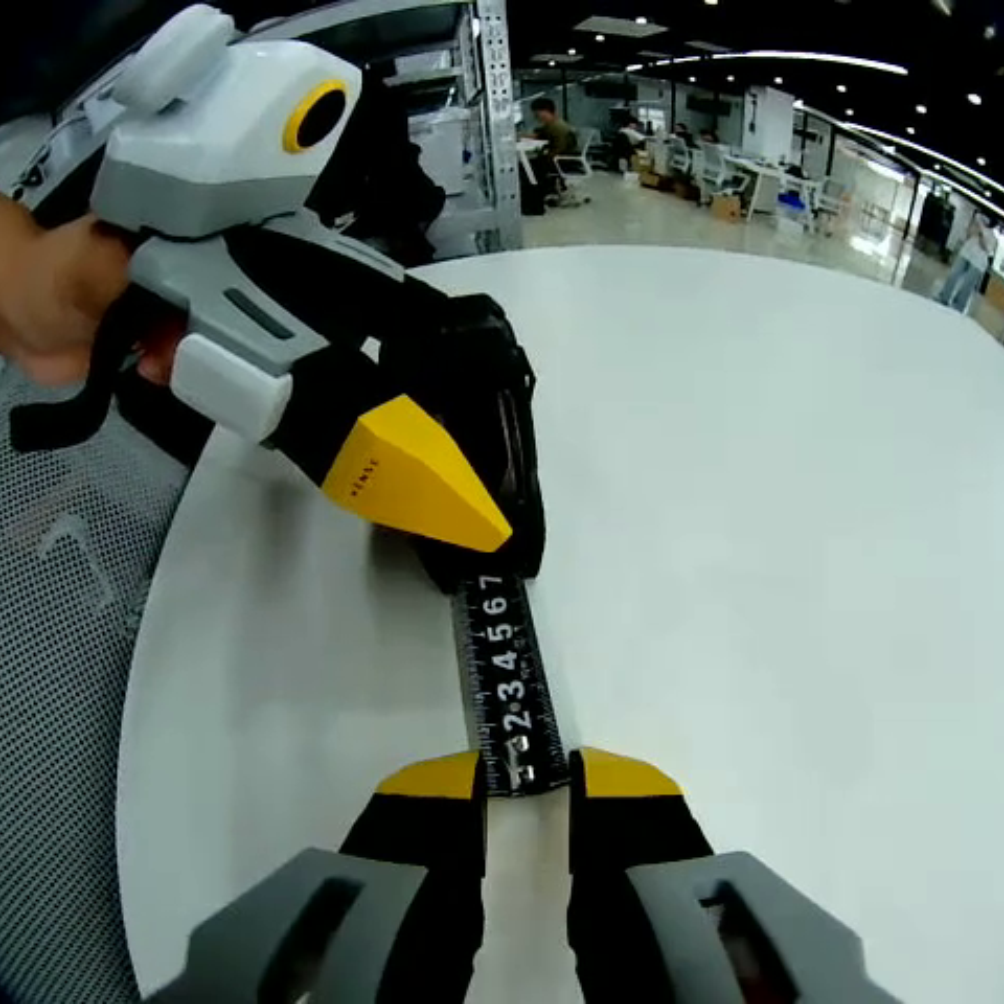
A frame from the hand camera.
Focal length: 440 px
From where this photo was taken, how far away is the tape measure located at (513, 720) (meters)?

0.112

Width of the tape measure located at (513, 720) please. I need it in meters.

0.023

